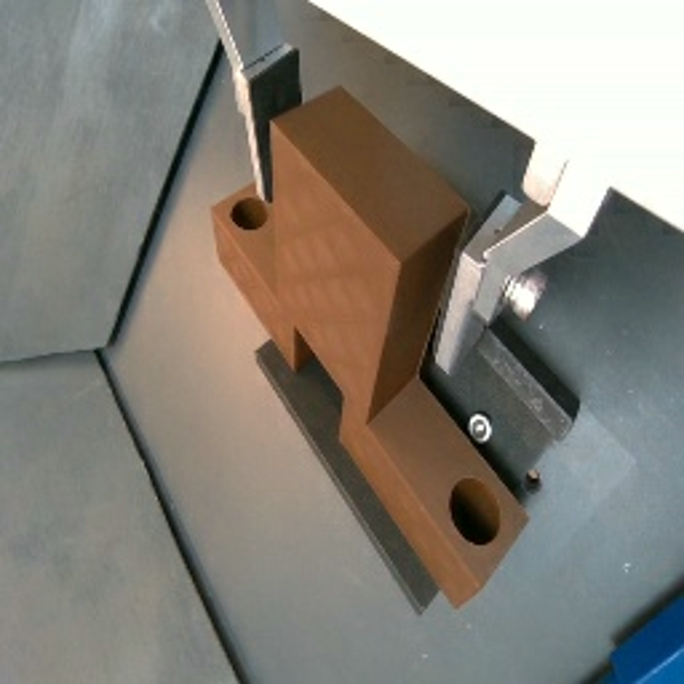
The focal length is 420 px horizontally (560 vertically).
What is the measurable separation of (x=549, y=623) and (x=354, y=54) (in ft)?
0.75

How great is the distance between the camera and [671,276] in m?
0.15

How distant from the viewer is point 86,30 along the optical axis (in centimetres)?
26.7

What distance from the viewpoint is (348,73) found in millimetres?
228

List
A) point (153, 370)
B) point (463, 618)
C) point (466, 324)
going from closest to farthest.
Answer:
point (466, 324), point (463, 618), point (153, 370)

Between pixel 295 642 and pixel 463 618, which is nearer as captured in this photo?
pixel 463 618

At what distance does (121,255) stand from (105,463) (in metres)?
0.12

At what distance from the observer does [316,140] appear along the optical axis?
132 millimetres

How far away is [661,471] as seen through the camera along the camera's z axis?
0.510 feet

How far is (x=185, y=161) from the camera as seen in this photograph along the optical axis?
0.987 feet

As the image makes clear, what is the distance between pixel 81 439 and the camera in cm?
32.6

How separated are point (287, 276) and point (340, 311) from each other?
35mm

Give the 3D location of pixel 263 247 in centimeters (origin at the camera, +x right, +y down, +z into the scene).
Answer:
(-3.5, -3.5, 20.6)

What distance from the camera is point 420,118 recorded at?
0.21 meters

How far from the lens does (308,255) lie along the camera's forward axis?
150 mm

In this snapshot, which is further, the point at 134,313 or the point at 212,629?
the point at 134,313

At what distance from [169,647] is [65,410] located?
0.17 meters

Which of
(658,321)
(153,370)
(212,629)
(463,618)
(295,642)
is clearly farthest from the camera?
(153,370)

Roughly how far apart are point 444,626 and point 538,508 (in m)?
0.06

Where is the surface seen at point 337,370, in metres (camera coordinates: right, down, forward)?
(0.001, 0.009, 0.168)

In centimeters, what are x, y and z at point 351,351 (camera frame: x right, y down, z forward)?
(0.6, 0.3, 15.2)

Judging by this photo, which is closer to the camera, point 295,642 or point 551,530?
point 551,530

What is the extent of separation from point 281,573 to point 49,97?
0.924ft
